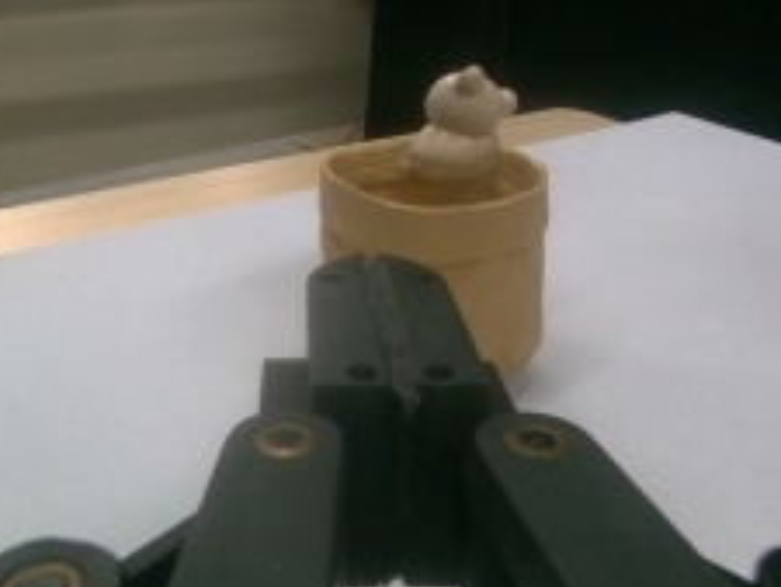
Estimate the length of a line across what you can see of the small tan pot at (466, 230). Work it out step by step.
Real size ≈ 7.2 cm
Edges: (323, 249), (541, 262)
Apparent size = √((541 − 323)² + (262 − 249)²) = 218 px
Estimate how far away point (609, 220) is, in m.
0.409
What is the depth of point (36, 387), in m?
0.259
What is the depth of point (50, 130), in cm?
144.8
